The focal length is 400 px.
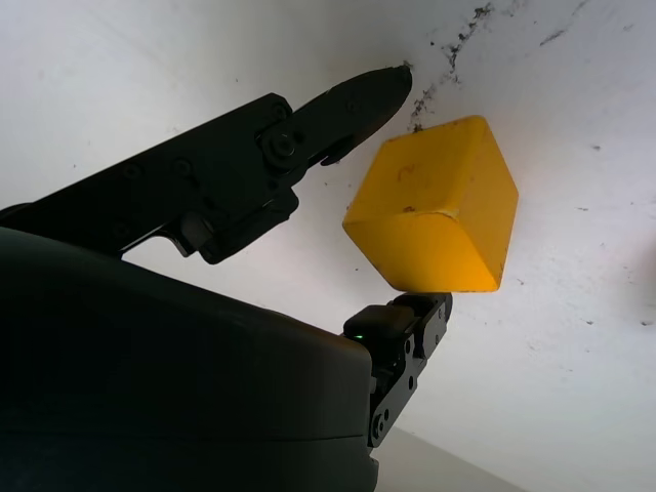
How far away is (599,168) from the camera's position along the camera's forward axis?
0.149 metres

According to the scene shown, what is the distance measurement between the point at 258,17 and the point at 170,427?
0.491 ft

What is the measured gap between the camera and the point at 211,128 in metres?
0.083

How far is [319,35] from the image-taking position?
150mm

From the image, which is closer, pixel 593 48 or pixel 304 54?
pixel 593 48

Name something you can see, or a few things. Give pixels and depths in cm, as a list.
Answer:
- yellow block (436,205): 12.8 cm

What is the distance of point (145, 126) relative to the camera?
0.242 metres

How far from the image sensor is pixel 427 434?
66.1cm

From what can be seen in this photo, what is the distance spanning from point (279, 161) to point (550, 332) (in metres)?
0.234

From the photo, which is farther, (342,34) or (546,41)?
(342,34)

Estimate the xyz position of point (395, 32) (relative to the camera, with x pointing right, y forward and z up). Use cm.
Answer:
(2.0, 13.8, 7.4)

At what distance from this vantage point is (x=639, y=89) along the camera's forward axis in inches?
4.79

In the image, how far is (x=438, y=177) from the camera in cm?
13.8

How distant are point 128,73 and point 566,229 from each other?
230 millimetres

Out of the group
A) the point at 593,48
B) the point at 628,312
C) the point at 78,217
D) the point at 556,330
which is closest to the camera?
the point at 78,217

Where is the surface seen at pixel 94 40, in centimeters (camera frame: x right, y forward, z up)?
(-12.1, 19.9, 10.3)

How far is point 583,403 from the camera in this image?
1.058 feet

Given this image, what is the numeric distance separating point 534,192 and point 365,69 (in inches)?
3.42
